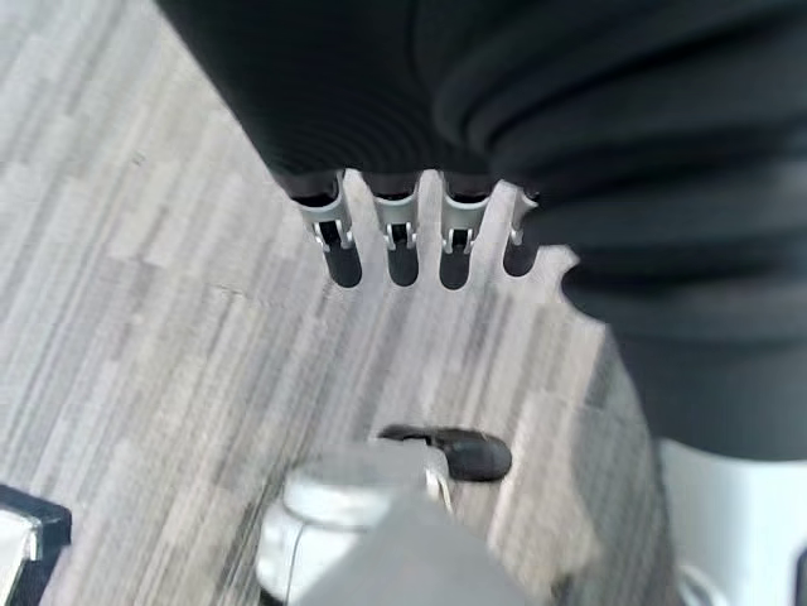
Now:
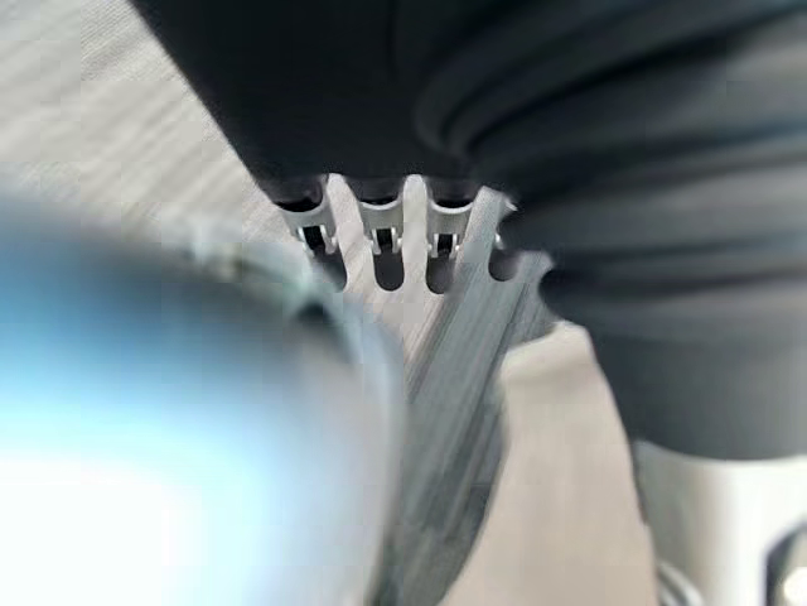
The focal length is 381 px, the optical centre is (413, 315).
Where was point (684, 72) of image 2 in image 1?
on the gripper
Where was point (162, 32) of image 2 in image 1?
on the gripper
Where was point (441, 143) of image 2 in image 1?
on the gripper
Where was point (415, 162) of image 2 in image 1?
on the gripper
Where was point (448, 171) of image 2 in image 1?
on the gripper
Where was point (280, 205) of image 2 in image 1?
on the gripper
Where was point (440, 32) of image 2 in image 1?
on the gripper
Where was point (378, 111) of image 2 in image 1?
on the gripper
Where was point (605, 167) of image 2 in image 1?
on the gripper
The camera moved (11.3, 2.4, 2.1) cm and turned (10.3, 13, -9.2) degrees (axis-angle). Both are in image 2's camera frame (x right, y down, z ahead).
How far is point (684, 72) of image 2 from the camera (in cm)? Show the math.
Match in image 1: it moves with the camera, so can't triangulate
Depth by eye ≈ 4.5 cm
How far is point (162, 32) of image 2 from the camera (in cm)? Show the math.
Match in image 1: it moves with the camera, so can't triangulate
Depth by eye ≈ 6.2 cm
